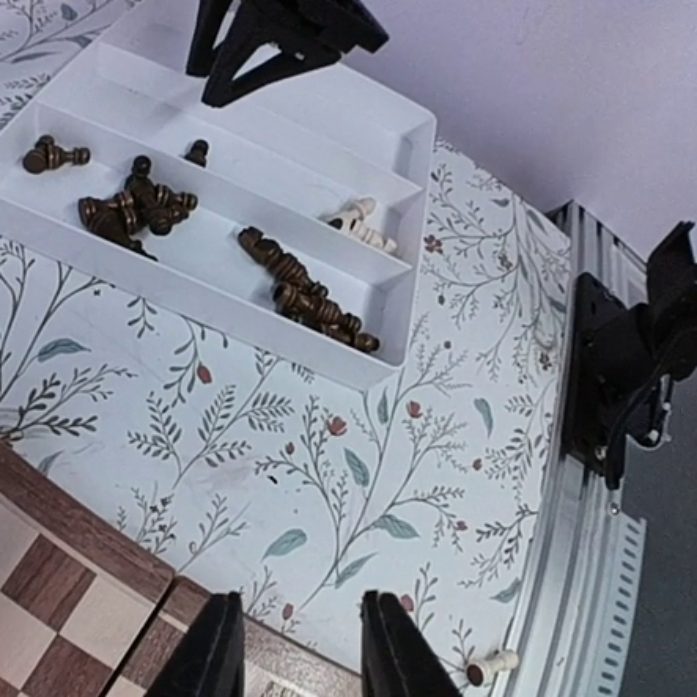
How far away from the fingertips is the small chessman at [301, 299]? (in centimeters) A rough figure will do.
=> 23 cm.
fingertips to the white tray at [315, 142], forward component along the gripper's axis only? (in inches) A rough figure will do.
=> 13 in.
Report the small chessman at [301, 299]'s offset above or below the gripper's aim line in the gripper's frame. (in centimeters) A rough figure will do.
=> 2 cm down.
